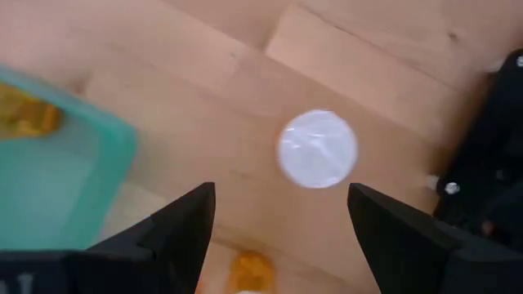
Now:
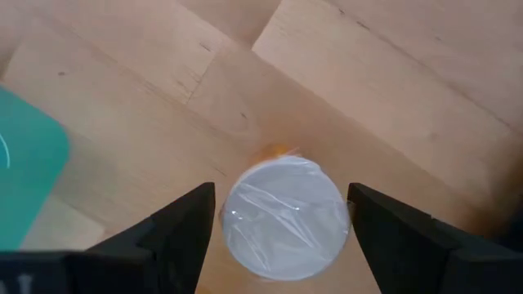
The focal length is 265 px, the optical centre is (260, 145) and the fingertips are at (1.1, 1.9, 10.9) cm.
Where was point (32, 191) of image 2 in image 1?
[109, 179]
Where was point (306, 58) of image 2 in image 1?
[305, 55]
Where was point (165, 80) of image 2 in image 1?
[205, 82]
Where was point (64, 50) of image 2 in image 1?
[127, 68]
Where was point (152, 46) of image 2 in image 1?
[192, 58]
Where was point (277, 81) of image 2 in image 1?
[287, 74]
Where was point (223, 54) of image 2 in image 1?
[245, 58]
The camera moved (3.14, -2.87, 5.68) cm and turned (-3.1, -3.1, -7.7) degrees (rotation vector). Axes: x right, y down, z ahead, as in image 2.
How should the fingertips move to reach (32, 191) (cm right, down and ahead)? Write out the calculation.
Same point in image 1: (109, 179)
Lens distortion: small
With the camera's turn undone = (109, 179) rotated by (3.1, 3.1, 7.7) degrees = (126, 145)
Disparity in x = 126 - 32 = 94 px
Pixels from centre = 126 - 260 = -134 px
Depth = (focal length * move right - pixels from centre * move ahead) / disparity = (265 * 3.14 - (-134) * 5.68) / 94 = (832.1 - (-761.12)) / 94 = 1593.22 / 94 = 16.9 cm
Right of the camera: about -14.7 cm
Down from the camera: about 3.0 cm
Offset = (right, down, depth) - fingertips = (-14.7, 3.0, 16.9) - (1.1, 1.9, 10.9) = (-15.8, 1.1, 6.0) cm
Between the fingers? no
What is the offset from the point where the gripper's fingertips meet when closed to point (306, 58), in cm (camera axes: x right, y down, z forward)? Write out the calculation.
Same point in image 1: (305, 55)
Lens distortion: small
With the camera's turn undone = (305, 55) rotated by (3.1, 3.1, 7.7) degrees = (334, 46)
Disparity in x = 334 - 306 = 28 px
Pixels from centre = 334 - 260 = 74 px
Depth = (focal length * move right - pixels from centre * move ahead) / disparity = (265 * 3.14 - 74 * 5.68) / 28 = (832.1 - 420.32) / 28 = 411.78 / 28 = 14.7 cm
Right of the camera = (x - centre x) * depth / focal length = (306 - 260) * 14.7 / 265 = 2.6 cm
Down from the camera = (y - centre y) * depth / focal length = (58 - 145) * 14.7 / 265 = -4.8 cm
Offset = (right, down, depth) - fingertips = (2.6, -4.8, 14.7) - (1.1, 1.9, 10.9) = (1.5, -6.7, 3.8) cm
Between the fingers? no
